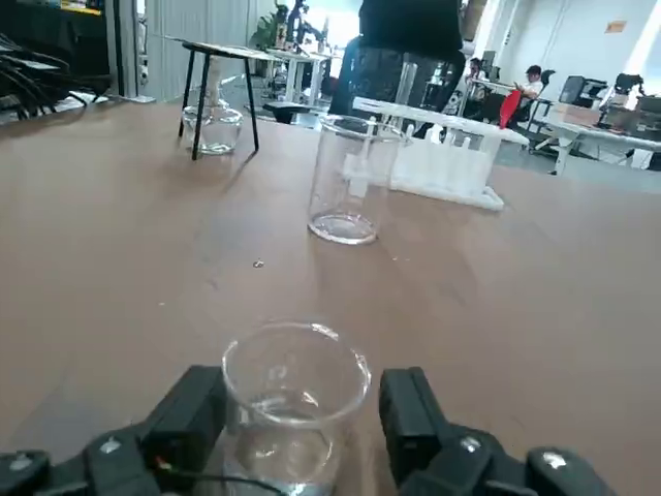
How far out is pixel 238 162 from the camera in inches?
20.42

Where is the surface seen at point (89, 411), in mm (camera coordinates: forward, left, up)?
(171, 105, -69)

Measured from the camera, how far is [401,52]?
1.44m

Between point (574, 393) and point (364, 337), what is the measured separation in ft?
0.43

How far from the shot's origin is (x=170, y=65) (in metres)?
4.22

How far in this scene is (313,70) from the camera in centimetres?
500.8

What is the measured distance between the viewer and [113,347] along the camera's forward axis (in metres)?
0.20

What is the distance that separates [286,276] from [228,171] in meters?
0.24

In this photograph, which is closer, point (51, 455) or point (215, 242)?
point (51, 455)

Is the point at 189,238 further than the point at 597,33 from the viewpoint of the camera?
No

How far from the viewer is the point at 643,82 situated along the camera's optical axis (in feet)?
14.14

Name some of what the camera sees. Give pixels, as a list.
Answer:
- beaker [294, 399]

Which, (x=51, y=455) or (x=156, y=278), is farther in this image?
(x=156, y=278)

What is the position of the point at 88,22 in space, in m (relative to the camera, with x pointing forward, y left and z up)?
(3.782, 2.342, 2.197)

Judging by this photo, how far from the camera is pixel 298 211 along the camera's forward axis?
412 mm

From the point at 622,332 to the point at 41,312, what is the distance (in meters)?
0.40

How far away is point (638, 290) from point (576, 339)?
0.15 metres

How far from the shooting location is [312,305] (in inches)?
10.60
